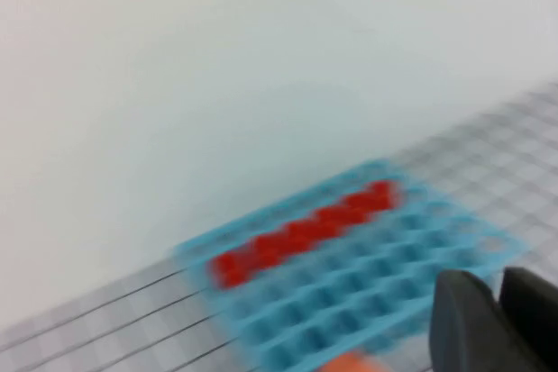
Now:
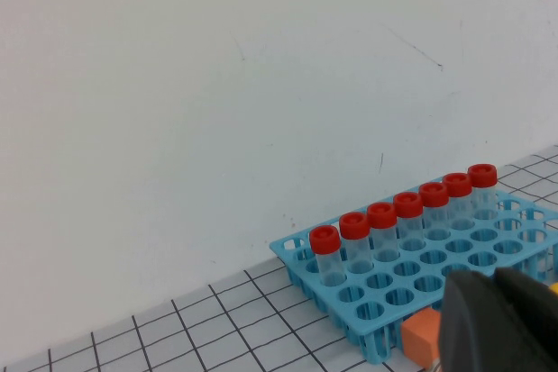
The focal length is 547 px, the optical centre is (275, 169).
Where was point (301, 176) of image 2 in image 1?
[213, 159]
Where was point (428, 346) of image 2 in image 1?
out of view
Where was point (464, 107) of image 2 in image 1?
[406, 75]
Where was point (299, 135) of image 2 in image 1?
[211, 114]
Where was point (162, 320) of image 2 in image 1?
[41, 333]
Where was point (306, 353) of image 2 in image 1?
out of view
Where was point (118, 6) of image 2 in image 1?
out of view
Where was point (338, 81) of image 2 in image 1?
[259, 49]
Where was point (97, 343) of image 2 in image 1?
out of view
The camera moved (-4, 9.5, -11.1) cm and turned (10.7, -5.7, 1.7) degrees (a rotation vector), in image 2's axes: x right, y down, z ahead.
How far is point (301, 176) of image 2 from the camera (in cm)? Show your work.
Same point in image 1: (213, 159)
Lens distortion: small
With the camera's turn undone = (213, 159) rotated by (-10.7, 5.7, -1.7) degrees = (269, 263)
Shift in y = 263 - 176 = 87 px
Pixels from centre = 263 - 169 = 94 px
Depth = (focal length · move down - pixels from centre · move ahead) / shift = (547 · 9.5 - 94 · (-11.1)) / 87 = (5196.5 - (-1043.4)) / 87 = 6239.9 / 87 = 71.7 cm
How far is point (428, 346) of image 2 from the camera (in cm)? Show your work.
Same point in image 1: out of view, so can't triangulate
Estimated depth ≈ 47.1 cm
